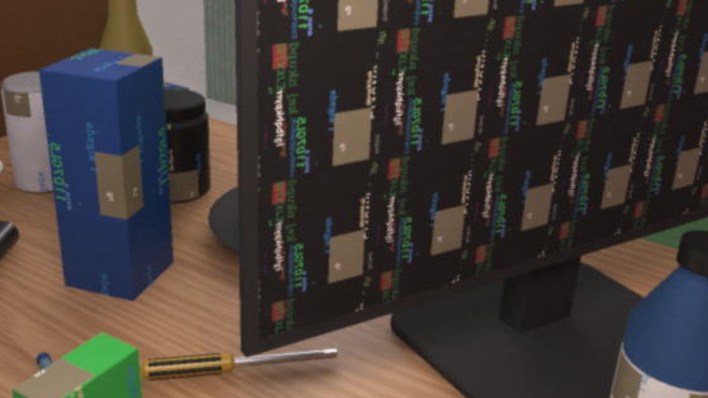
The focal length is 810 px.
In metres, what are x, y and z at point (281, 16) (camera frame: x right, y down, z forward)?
(-0.039, -0.096, 0.428)

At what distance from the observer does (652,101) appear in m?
0.621

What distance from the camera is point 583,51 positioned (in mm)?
561

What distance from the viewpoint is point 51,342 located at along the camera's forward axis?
634mm

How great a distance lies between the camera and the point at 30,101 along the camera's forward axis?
0.830m

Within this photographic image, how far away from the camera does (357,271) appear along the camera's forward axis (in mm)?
527

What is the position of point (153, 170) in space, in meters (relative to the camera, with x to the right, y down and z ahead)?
(-0.172, -0.025, 0.690)

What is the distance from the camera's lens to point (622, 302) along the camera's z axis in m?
0.714

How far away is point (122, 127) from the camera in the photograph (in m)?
0.630

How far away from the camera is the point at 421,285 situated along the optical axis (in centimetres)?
56.5

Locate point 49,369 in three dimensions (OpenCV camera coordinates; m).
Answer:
(-0.179, 0.100, 0.469)

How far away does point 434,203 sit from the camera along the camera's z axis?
541 millimetres
